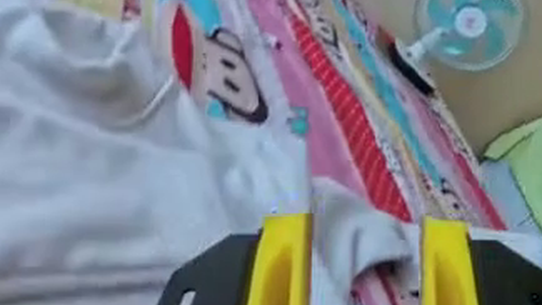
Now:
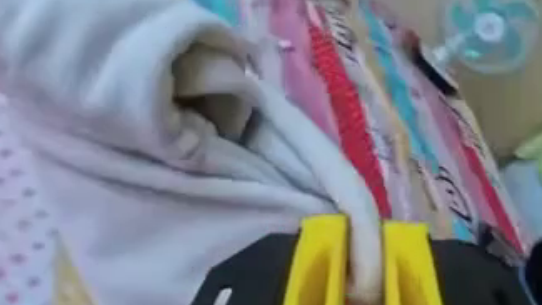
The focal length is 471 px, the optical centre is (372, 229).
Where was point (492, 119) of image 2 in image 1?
[467, 118]
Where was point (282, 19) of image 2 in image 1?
[264, 10]
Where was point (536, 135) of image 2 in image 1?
[507, 134]
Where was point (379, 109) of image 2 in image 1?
[377, 114]
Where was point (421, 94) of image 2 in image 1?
[405, 95]
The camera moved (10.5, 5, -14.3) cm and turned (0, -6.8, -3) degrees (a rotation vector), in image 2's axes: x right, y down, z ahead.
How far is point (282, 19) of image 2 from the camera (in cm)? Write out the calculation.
Same point in image 1: (264, 10)
Lens distortion: too large to triangulate
Estimated depth ≈ 90.3 cm
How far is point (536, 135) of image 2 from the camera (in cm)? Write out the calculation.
Same point in image 1: (507, 134)
Lens distortion: too large to triangulate
Estimated depth ≈ 225.4 cm
